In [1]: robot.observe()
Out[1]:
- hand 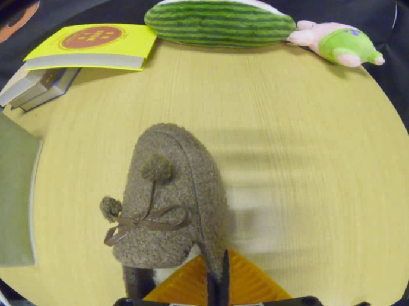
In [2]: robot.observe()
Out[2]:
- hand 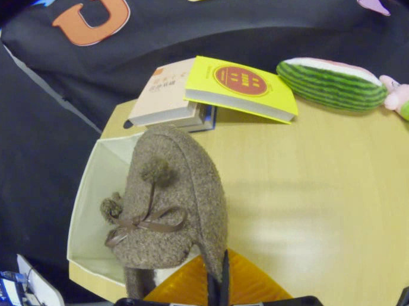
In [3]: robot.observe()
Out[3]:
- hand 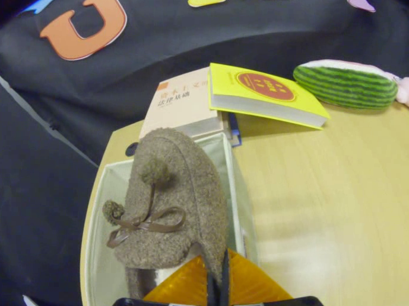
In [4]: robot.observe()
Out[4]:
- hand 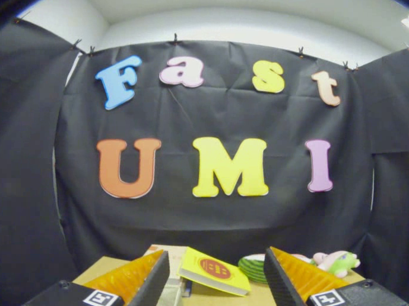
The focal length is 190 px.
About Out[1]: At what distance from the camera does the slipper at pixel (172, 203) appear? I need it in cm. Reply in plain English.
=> The depth of the slipper at pixel (172, 203) is 11.9 cm.
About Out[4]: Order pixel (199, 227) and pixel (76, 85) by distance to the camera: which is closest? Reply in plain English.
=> Between pixel (76, 85) and pixel (199, 227), the nearer to the camera turns out to be pixel (199, 227).
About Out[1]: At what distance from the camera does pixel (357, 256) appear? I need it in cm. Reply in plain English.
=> Pixel (357, 256) sits 15.4 cm from the camera.
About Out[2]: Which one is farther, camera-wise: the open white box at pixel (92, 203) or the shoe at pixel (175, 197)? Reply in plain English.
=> Of the two, the open white box at pixel (92, 203) and the shoe at pixel (175, 197), the farther is the open white box.
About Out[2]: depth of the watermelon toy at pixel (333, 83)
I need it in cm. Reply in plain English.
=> The z-distance from the camera to the watermelon toy at pixel (333, 83) is 33.2 cm.
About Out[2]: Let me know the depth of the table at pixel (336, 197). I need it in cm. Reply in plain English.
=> The camera is separated from the table at pixel (336, 197) by 30.4 cm.
